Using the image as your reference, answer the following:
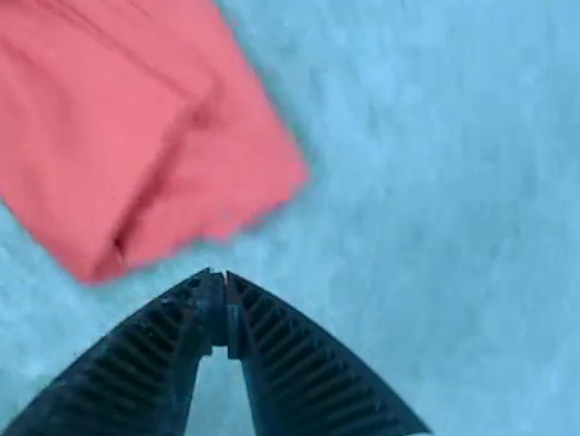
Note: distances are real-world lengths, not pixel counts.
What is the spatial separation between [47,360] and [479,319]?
23.4 cm

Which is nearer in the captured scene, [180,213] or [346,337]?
[180,213]

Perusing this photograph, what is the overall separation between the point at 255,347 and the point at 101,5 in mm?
172

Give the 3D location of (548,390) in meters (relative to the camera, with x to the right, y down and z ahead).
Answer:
(0.161, 0.108, 0.354)

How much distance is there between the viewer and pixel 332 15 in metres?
0.243

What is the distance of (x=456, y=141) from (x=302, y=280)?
0.105 metres

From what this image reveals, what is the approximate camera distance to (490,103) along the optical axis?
0.907ft

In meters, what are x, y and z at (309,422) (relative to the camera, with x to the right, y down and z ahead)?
(0.003, 0.032, 0.088)

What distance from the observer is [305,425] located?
0.087m

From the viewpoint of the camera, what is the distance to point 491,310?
321mm

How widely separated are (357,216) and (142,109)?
0.117 meters

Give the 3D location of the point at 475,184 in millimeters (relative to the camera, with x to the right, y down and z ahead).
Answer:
(96, -18, 290)

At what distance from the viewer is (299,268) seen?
28.1 cm

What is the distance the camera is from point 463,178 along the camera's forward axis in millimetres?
287

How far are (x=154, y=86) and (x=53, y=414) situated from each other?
0.174 m

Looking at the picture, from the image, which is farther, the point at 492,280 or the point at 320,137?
the point at 492,280

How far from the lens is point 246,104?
244 millimetres

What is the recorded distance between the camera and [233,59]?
0.779 feet

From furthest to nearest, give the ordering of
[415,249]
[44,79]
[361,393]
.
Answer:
[415,249]
[44,79]
[361,393]

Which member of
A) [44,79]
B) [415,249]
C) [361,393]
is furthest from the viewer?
[415,249]

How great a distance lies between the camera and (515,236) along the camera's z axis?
0.308 m

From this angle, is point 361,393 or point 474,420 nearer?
point 361,393

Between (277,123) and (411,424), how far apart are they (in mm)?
182
